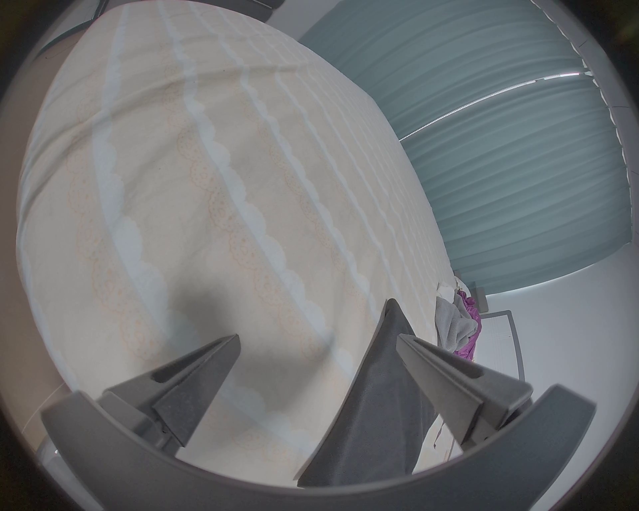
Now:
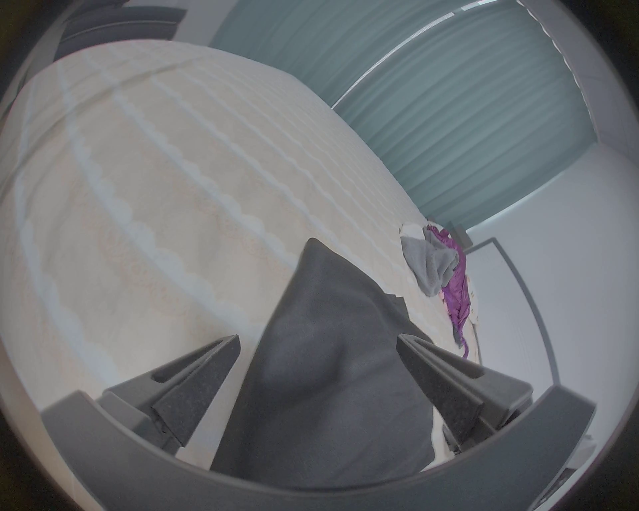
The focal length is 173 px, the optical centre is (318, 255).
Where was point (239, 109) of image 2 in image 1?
[349, 145]
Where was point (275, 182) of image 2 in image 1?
[375, 240]
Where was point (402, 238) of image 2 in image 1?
[437, 298]
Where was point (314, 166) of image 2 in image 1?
[395, 222]
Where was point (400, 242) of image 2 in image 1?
[435, 302]
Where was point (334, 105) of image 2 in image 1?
[402, 139]
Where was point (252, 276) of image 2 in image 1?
[359, 329]
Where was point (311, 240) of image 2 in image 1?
[391, 300]
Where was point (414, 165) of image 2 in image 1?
[458, 219]
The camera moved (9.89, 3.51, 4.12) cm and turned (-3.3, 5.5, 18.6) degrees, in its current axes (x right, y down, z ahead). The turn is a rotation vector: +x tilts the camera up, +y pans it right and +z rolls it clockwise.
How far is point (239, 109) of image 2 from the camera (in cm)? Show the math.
Match in image 1: (349, 145)
Lens distortion: too large to triangulate
Depth ~ 22.8 cm
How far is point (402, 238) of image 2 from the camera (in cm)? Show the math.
Match in image 1: (437, 298)
Lens distortion: too large to triangulate
Depth ~ 42.9 cm
